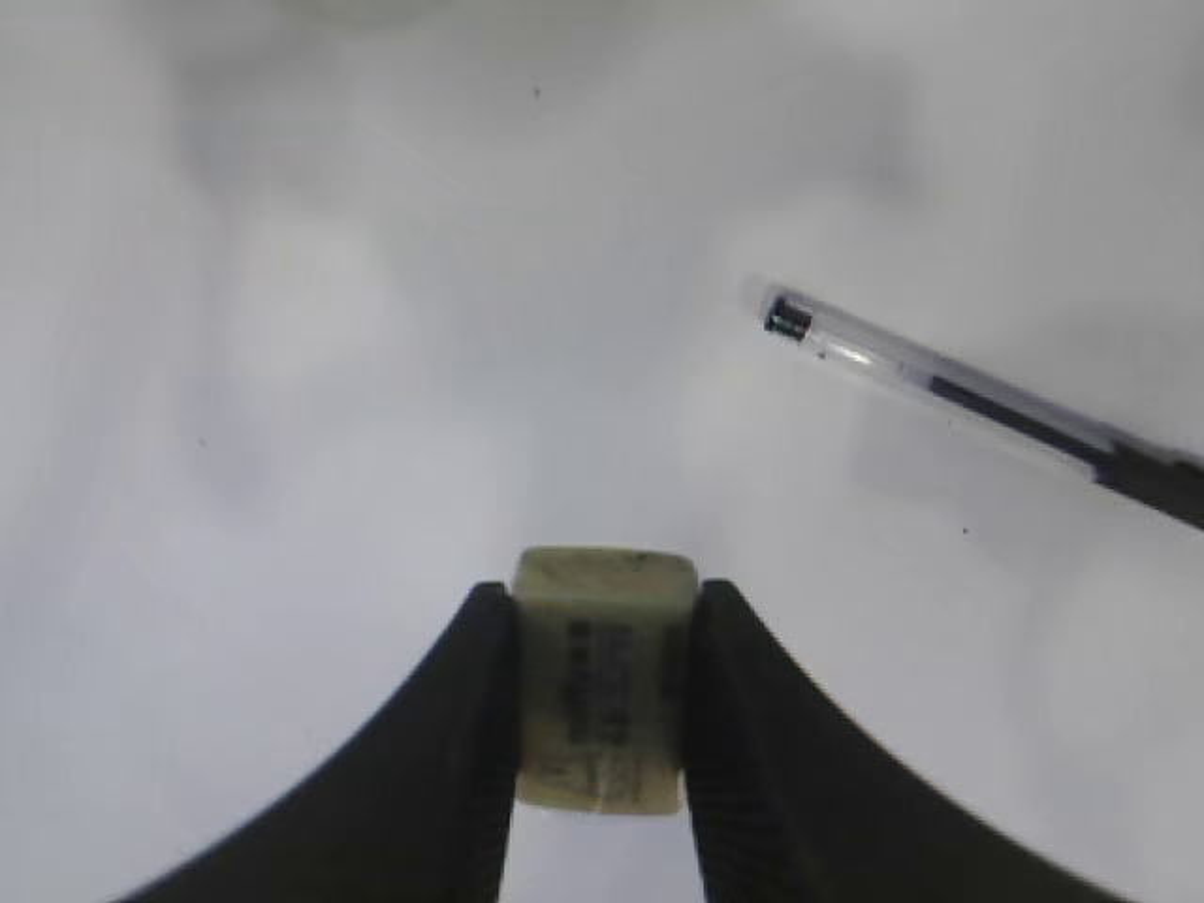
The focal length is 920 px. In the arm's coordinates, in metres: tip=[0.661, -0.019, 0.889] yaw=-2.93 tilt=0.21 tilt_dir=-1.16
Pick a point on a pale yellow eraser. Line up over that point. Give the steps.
Pale yellow eraser: at (604, 612)
Spot straight below the gripper: (596, 607)
Gap right in the picture ≈ 0.001 m
Gap up in the picture ≈ 0.007 m
Picture right, in the arm's axes = (cos(yaw), sin(yaw)) = (cos(-2.93), sin(-2.93)) = (-0.978, -0.210)
Picture up, in the arm's axes = (-sin(yaw), cos(yaw)) = (0.210, -0.978)
Move = gap right × picture right + gap up × picture up = 0.001 × (-0.978, -0.210) + 0.007 × (0.210, -0.978) = (0.000, -0.007) m
New position = tip + move = (0.661, -0.019) + (0.000, -0.007) = (0.661, -0.026) m
Distance to move = √(0.000² + (-0.007)²) = 0.007 m
Already lined up (within 0.02 m)? 0.007 < 0.02, so yes
